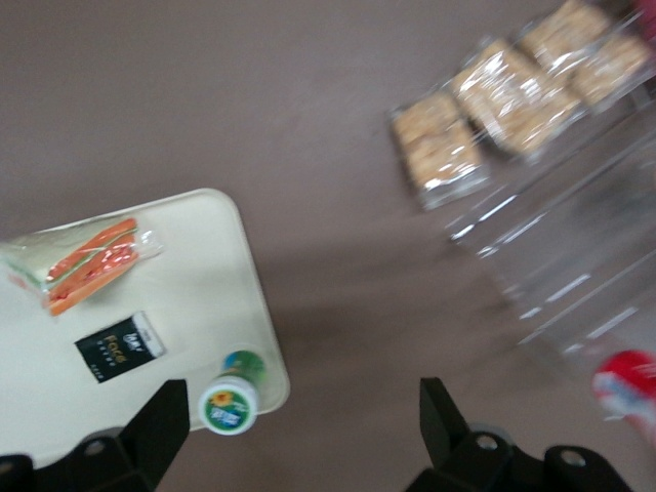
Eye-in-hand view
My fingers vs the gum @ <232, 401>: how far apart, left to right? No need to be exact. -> With respect to the gripper tips, the lateral displacement of the gum @ <232, 401> is 9 centimetres to the left.
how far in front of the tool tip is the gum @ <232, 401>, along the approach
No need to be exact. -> Looking down the gripper's axis, the fingertips are behind the gum @ <232, 401> by 21 centimetres.
